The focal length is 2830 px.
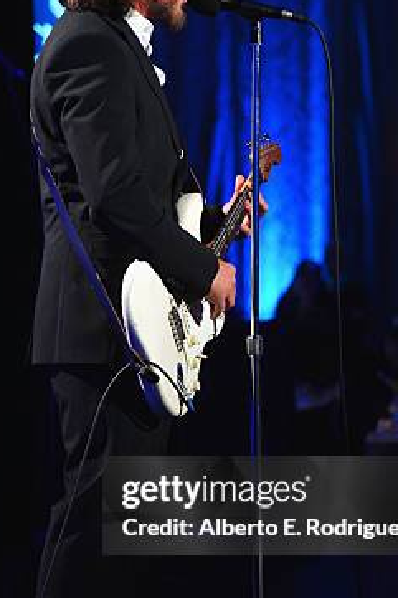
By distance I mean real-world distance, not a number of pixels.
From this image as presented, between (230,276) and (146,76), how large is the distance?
40 cm

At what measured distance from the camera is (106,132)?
4.96 metres

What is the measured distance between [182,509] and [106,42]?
914mm

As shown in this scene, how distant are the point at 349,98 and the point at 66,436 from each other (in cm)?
1739

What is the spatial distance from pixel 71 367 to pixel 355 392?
683cm

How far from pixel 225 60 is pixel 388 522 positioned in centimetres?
1644

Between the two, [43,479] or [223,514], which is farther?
[43,479]

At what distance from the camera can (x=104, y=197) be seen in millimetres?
4967

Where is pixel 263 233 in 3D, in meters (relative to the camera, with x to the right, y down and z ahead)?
(0.51, -0.51, 22.33)

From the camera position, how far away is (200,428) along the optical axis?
1071cm

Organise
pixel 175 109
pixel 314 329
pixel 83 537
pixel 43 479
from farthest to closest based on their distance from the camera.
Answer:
pixel 175 109 → pixel 314 329 → pixel 43 479 → pixel 83 537

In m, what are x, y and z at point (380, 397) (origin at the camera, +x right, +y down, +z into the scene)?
(0.79, 0.43, 12.27)

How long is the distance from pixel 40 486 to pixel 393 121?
11990mm

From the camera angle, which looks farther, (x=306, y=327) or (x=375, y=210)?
(x=375, y=210)

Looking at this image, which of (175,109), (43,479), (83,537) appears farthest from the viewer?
(175,109)

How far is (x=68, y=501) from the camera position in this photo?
203 inches

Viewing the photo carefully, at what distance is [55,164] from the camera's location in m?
5.26

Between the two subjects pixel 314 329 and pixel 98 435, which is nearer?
pixel 98 435

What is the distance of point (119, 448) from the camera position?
5.16 m

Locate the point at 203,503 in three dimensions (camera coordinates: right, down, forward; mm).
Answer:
(10, 393, 5456)

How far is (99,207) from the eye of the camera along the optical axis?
16.4 ft

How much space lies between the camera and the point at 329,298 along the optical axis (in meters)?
16.0

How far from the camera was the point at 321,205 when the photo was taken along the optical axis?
22.2 m
